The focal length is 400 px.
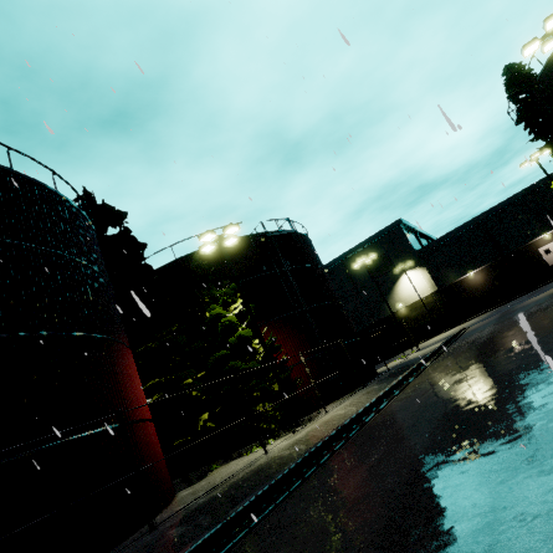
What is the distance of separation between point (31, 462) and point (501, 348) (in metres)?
14.0

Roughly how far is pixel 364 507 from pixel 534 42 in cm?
1885

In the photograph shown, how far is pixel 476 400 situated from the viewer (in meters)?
7.89

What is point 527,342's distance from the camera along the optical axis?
1182cm

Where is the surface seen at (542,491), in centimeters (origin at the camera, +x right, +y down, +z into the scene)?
(234, 187, 353)

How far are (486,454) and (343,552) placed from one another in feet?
6.92

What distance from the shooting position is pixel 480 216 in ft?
157

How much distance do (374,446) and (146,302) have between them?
16836mm

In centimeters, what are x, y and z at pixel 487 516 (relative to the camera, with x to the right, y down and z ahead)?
(188, 211, 360)

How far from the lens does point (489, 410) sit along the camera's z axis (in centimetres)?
679

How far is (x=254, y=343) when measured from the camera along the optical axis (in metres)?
21.2

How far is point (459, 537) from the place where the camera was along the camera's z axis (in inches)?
138

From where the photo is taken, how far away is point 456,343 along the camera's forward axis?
24862mm

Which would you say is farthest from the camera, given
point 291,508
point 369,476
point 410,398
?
point 410,398

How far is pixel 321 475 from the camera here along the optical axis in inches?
325

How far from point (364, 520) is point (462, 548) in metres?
1.80

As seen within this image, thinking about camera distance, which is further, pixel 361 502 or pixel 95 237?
pixel 95 237

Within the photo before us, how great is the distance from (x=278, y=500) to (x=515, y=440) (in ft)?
14.6

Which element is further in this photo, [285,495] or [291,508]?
[285,495]

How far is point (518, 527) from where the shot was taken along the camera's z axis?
321cm

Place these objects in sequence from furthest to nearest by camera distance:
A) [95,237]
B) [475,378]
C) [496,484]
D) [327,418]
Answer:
[95,237], [327,418], [475,378], [496,484]

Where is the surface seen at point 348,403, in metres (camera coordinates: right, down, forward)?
(3.49, 5.95, 19.28)

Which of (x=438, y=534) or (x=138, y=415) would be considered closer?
(x=438, y=534)
